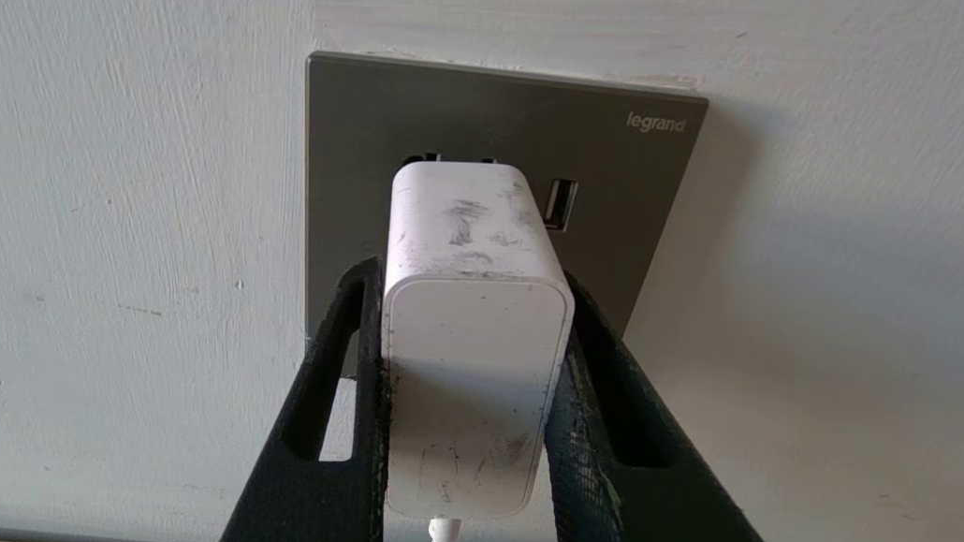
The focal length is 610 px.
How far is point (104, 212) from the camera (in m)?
0.162
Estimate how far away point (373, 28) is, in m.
0.135
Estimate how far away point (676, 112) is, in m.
0.133
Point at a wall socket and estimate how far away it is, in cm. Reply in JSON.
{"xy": [498, 149], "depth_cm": 13.7}
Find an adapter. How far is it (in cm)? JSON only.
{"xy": [472, 335], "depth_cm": 9.3}
